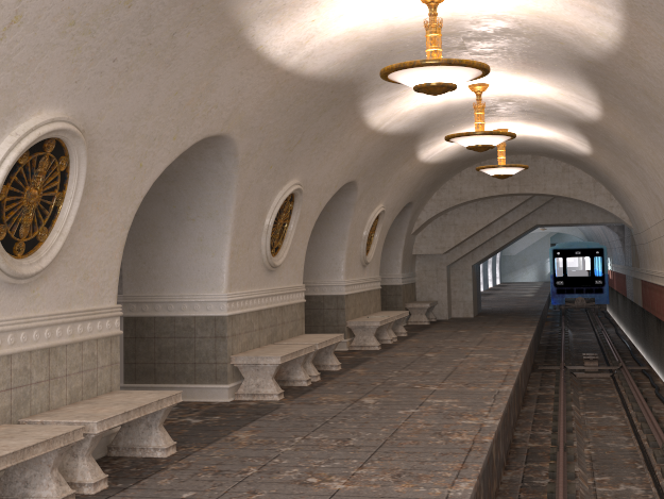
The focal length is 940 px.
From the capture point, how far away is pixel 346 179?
14.8m

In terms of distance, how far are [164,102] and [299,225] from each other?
18.7 feet

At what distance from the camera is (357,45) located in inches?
385

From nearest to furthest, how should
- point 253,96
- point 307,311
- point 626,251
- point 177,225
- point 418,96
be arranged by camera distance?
point 253,96 < point 177,225 < point 418,96 < point 307,311 < point 626,251

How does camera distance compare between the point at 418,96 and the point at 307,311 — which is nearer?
the point at 418,96

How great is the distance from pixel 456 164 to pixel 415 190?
1.37 metres

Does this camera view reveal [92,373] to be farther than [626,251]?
No

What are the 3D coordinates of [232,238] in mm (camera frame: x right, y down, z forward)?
(-1151, -127, 10908)

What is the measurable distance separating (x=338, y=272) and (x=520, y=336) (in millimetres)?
4286

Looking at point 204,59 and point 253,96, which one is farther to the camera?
point 253,96

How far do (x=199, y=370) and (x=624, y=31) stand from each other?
599 centimetres

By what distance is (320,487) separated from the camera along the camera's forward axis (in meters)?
6.67

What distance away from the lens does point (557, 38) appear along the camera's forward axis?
962cm

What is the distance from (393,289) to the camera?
22.6 metres

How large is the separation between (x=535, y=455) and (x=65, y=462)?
7.38 meters

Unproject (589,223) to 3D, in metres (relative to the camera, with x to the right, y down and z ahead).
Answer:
(6.89, -0.69, 25.13)

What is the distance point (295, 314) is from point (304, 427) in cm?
464

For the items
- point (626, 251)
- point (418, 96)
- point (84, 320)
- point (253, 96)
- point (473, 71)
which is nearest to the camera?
point (84, 320)

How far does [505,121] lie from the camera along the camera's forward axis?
16.9 meters

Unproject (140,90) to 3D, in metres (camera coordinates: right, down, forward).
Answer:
(-1.51, -1.25, 7.40)

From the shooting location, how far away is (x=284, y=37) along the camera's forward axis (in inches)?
337

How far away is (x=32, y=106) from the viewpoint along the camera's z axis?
6.26 metres

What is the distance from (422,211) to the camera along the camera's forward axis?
23016mm
